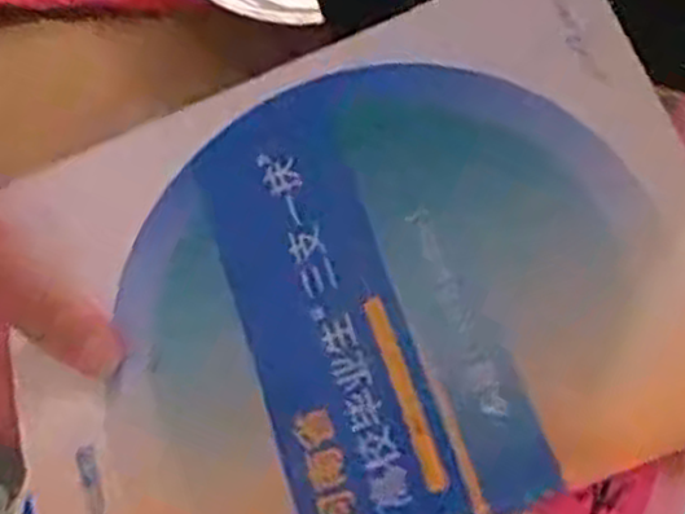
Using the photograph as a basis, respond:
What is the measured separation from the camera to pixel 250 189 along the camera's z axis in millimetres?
385

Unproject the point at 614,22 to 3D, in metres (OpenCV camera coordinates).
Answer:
(0.103, -0.089, 0.363)

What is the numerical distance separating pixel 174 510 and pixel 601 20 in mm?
237

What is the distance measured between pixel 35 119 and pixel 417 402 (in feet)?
3.123

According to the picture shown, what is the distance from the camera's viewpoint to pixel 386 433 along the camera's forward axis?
34.2 cm

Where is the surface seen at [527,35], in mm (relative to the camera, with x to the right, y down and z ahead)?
(71, -84, 367)

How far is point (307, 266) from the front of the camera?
0.372 metres

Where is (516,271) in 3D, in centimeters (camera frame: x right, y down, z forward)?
(6.3, 0.5, 35.4)

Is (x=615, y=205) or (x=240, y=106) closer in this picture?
(x=615, y=205)

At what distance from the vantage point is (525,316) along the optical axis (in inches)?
13.65

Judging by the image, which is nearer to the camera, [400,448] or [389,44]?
[400,448]

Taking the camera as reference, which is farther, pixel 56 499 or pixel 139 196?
pixel 139 196

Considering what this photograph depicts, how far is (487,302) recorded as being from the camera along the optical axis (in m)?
0.351

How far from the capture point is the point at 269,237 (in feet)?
1.244

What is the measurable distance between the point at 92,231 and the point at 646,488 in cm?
23.0

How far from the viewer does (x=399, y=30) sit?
1.240ft

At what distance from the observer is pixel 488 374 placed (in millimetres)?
341

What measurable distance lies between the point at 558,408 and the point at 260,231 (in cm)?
13.0

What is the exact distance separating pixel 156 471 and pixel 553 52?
211mm

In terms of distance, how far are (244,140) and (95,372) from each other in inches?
4.08

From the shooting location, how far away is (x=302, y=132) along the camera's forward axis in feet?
1.265
